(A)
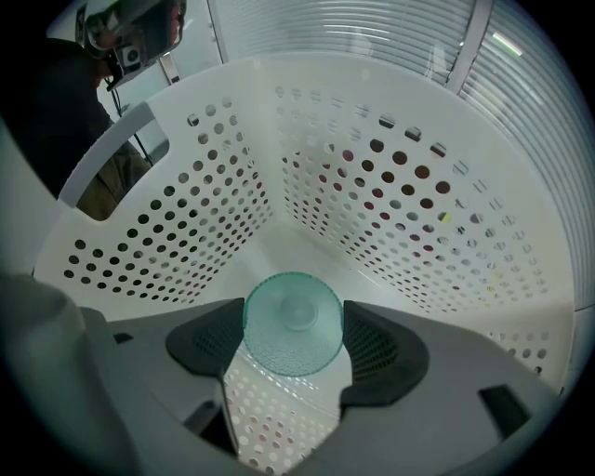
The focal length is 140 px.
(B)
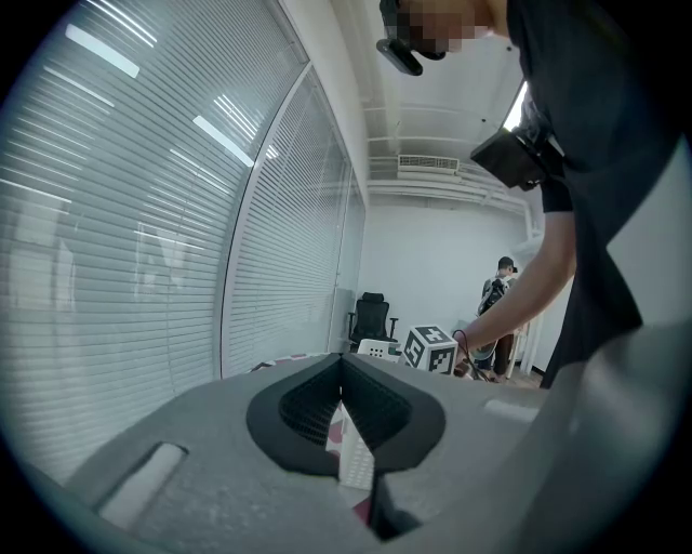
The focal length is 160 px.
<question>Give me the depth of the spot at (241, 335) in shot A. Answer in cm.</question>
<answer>8.0 cm</answer>
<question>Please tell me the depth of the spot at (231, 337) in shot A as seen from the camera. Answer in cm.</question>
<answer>7.3 cm</answer>
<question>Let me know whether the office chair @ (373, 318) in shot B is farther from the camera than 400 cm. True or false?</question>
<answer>false</answer>
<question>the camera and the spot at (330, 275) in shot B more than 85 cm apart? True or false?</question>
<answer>true</answer>
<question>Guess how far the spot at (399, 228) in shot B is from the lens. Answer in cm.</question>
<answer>268.7 cm</answer>
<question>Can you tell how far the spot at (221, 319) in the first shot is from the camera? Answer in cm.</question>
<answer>6.9 cm</answer>
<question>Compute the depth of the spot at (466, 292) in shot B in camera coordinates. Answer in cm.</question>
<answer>229.6 cm</answer>
